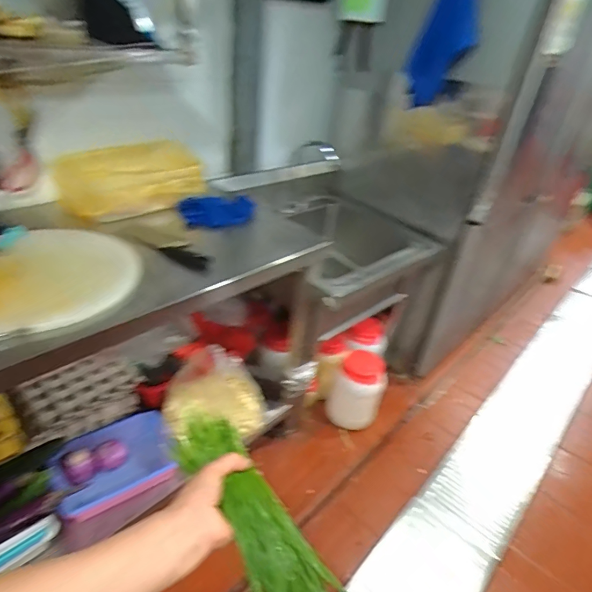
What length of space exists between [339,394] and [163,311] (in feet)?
3.153

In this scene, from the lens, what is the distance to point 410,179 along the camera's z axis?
163.2cm

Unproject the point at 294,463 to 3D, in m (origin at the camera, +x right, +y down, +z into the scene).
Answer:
(-0.005, 0.592, 1.517)

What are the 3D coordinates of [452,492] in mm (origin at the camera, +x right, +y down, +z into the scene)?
(591, 745, 1622)

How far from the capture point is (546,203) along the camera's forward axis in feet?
6.643

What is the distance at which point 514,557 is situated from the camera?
1.462 metres

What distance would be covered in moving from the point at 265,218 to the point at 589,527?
164.3 centimetres

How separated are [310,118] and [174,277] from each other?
46.80 inches

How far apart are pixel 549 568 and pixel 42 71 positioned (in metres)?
1.991

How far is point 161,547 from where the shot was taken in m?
0.378

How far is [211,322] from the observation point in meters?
1.550

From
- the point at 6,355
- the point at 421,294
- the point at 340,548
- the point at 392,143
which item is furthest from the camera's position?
the point at 392,143

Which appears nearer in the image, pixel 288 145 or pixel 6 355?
pixel 6 355

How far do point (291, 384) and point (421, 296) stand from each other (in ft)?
2.215

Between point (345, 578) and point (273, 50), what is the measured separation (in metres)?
1.761

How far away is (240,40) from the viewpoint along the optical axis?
141.0 cm

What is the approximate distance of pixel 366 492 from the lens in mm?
1551

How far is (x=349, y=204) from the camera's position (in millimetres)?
1746

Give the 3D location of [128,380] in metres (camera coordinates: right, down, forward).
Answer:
(-0.488, 0.247, 1.250)

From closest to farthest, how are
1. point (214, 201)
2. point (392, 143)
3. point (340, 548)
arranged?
1. point (214, 201)
2. point (340, 548)
3. point (392, 143)

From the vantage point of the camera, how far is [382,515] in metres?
1.512

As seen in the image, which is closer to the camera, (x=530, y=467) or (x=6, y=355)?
(x=6, y=355)
